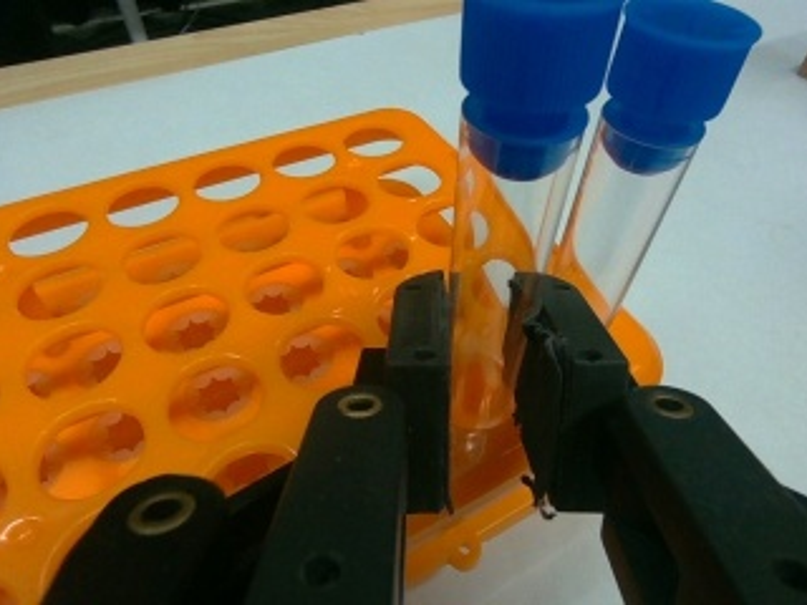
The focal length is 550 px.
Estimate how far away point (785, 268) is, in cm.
20.7
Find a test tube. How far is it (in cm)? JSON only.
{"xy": [684, 44], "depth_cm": 6.4}
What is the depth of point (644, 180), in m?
0.078
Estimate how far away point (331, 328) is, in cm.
12.1
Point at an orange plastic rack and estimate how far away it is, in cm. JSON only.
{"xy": [139, 311], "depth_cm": 12.1}
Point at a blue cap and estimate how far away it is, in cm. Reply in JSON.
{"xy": [535, 44], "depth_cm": 4.4}
